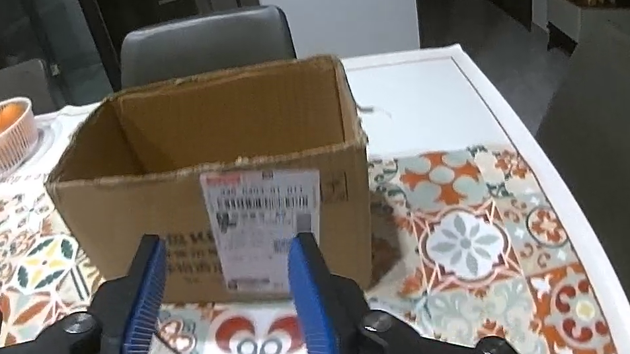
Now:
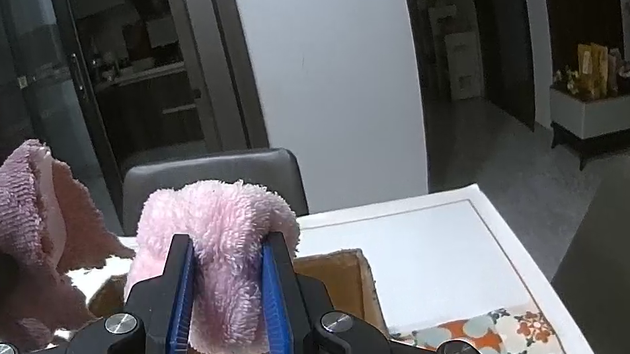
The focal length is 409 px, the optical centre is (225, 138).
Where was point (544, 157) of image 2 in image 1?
[539, 57]
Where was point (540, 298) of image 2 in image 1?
[517, 140]
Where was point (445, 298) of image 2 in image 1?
[425, 133]
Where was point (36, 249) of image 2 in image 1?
moved
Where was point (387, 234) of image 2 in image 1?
[371, 81]
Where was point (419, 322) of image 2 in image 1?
[400, 151]
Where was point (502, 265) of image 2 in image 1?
[480, 111]
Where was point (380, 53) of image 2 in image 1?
out of view
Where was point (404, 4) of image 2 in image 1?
out of view
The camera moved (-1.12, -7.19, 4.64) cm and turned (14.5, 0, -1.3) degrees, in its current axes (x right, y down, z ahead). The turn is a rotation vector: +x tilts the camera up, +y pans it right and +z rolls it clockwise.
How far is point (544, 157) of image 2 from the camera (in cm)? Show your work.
Match in image 1: (539, 57)
Lens distortion: too large to triangulate
Estimated depth ≈ 186.9 cm
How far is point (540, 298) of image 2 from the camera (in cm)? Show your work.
Match in image 1: (517, 140)
Lens distortion: too large to triangulate
Estimated depth ≈ 33.3 cm
